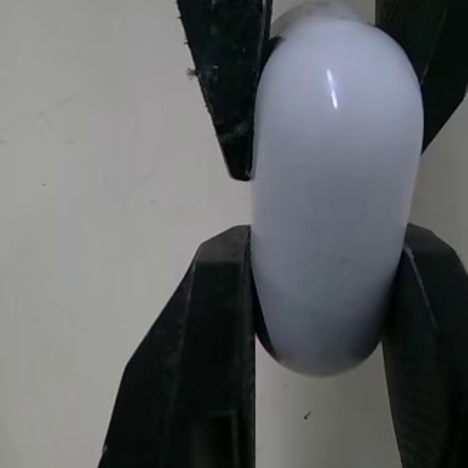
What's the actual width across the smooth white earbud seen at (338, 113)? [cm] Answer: Edge to edge, the smooth white earbud seen at (338, 113) spans 2.0 centimetres.
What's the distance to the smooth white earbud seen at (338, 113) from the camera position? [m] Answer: From the lens, the smooth white earbud seen at (338, 113) is about 0.063 metres away.
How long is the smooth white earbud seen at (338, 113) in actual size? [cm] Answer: At full length, the smooth white earbud seen at (338, 113) measures close to 5.0 centimetres.
